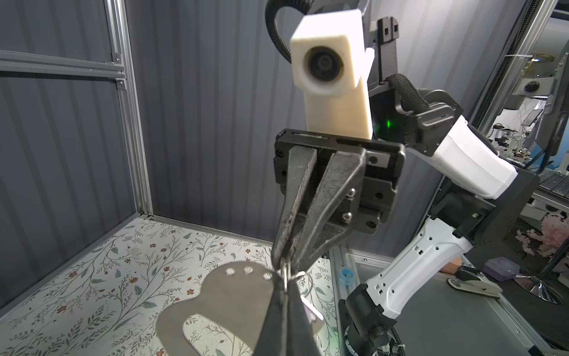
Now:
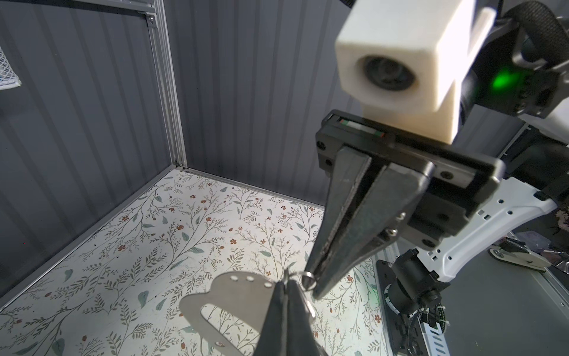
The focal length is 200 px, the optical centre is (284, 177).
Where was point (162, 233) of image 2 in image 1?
[112, 288]
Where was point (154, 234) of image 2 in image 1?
[103, 290]
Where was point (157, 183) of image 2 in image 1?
[116, 233]
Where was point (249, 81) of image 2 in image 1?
[212, 133]
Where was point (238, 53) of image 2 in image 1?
[201, 110]
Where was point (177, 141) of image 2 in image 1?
[143, 189]
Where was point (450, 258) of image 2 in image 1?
[393, 292]
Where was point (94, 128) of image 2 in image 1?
[49, 182]
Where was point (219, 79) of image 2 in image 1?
[184, 132]
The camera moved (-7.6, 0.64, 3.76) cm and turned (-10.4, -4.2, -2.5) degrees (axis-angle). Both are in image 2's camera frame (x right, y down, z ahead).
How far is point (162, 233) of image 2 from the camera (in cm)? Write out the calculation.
In image 1: (112, 288)
Lens distortion: small, but non-square pixels can throw off triangulation
Estimated depth ≈ 52.1 cm
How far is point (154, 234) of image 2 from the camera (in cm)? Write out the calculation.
In image 1: (103, 290)
Lens distortion: small, but non-square pixels can throw off triangulation
Estimated depth ≈ 51.5 cm
